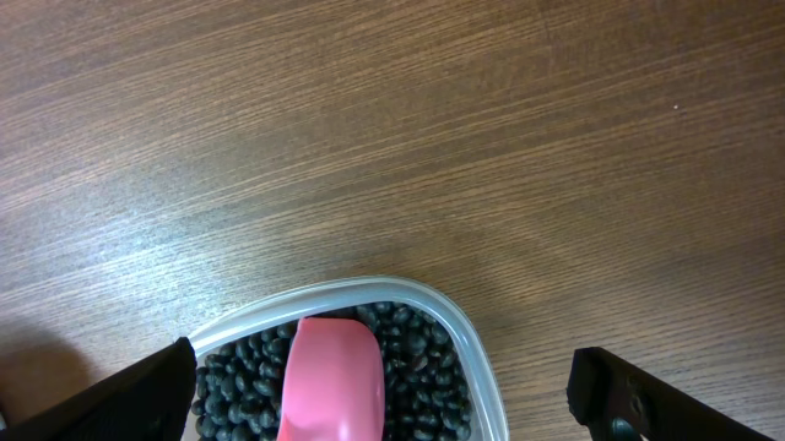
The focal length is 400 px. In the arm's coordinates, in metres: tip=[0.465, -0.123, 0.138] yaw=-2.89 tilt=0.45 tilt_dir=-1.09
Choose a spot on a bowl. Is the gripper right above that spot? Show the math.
Bowl: pixel (309, 300)
Spot straight below the gripper: (408, 301)
Offset right in the image ≈ -0.044 m
Offset up in the image ≈ -0.001 m
Image right, in the arm's axes = (cos(yaw), sin(yaw)) = (cos(-2.89), sin(-2.89)) = (-0.969, -0.249)
Image up, in the arm's axes = (-sin(yaw), cos(yaw)) = (0.249, -0.969)
Move = offset right * image right + offset up * image up = -0.044 * (-0.969, -0.249) + (-0.001) * (0.249, -0.969) = (0.042, 0.012) m
Target = tip + move = (0.465, -0.123) + (0.042, 0.012) = (0.507, -0.111) m
Length of the move = sqrt(0.042^2 + 0.012^2) = 0.044 m
Lined up (within 0.02 m)? 0.044 >= 0.02, so no
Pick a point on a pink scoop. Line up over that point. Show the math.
Pink scoop: pixel (334, 379)
Spot straight below the gripper: (408, 301)
Offset right in the image ≈ -0.030 m
Offset up in the image ≈ -0.033 m
Image right, in the arm's axes = (cos(yaw), sin(yaw)) = (cos(-2.89), sin(-2.89)) = (-0.969, -0.249)
Image up, in the arm's axes = (-sin(yaw), cos(yaw)) = (0.249, -0.969)
Move = offset right * image right + offset up * image up = -0.030 * (-0.969, -0.249) + (-0.033) * (0.249, -0.969) = (0.021, 0.039) m
Target = tip + move = (0.465, -0.123) + (0.021, 0.039) = (0.486, -0.084) m
Length of the move = sqrt(0.021^2 + 0.039^2) = 0.044 m
Lined up already (within 0.02 m)? 0.044 >= 0.02, so no
